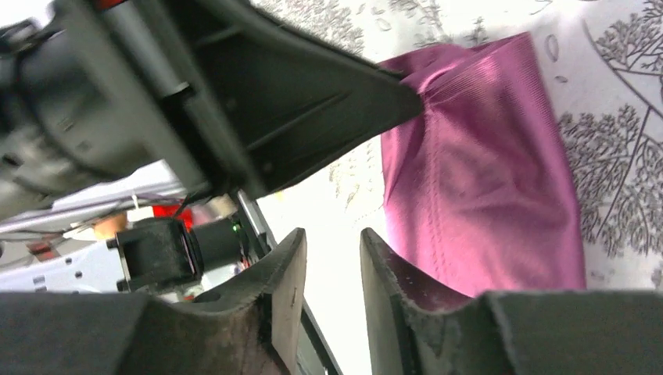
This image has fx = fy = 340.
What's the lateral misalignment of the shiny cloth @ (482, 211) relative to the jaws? 5.9 cm to the right.
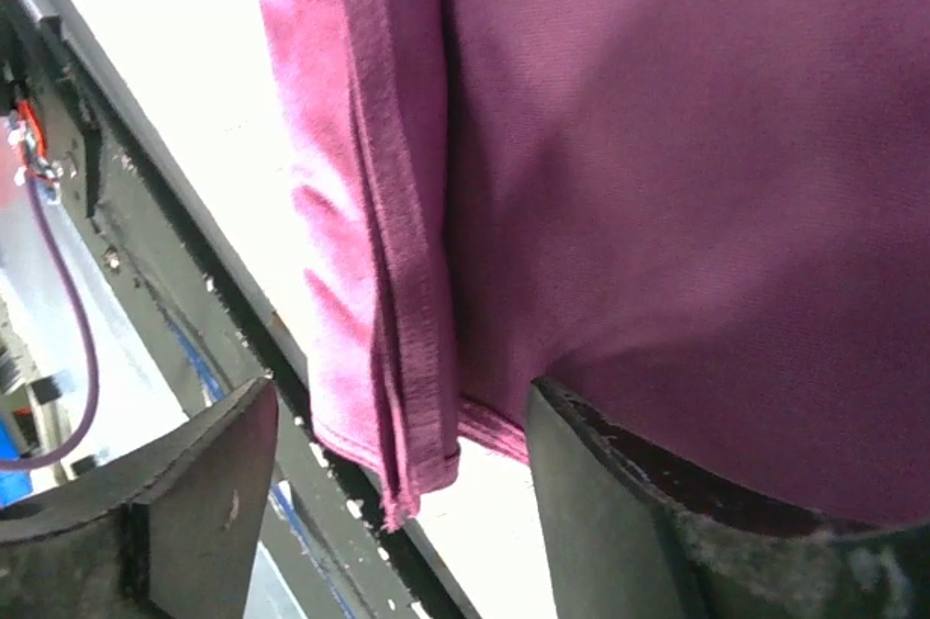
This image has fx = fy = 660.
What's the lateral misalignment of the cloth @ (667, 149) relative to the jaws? 4.6 cm to the right.
